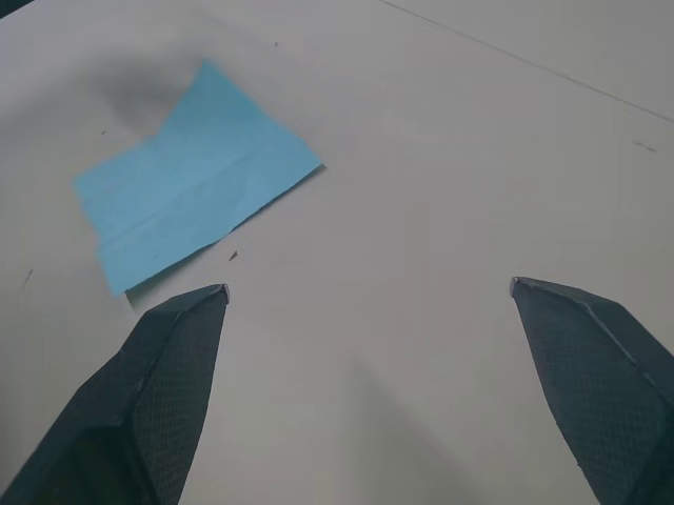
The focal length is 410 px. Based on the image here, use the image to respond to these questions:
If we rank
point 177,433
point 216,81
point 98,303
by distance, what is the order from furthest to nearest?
point 216,81
point 98,303
point 177,433

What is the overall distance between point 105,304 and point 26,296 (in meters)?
0.065

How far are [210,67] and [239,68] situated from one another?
1.20 inches

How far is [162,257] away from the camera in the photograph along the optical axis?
241mm

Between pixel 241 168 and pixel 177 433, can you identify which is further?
pixel 241 168

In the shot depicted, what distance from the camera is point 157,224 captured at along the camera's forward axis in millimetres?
258

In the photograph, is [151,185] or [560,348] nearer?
[560,348]

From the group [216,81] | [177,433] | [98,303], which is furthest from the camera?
[216,81]

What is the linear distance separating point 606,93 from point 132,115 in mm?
341

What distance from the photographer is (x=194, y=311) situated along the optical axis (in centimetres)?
8.1

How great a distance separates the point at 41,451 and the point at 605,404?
3.38 inches

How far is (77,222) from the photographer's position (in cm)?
27.9

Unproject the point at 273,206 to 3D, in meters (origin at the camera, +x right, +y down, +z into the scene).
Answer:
(-0.038, -0.026, 0.245)

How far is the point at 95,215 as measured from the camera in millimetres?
278

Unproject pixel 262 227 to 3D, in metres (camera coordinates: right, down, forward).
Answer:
(-0.043, -0.013, 0.239)

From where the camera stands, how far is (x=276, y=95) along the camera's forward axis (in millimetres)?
304

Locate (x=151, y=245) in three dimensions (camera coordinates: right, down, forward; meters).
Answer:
(-0.113, -0.003, 0.249)

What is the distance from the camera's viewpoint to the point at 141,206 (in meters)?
0.271

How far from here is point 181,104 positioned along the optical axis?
12.81 inches

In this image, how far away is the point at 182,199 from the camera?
0.870 ft

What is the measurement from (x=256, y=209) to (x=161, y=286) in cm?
6.9

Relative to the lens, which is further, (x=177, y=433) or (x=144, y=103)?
(x=144, y=103)
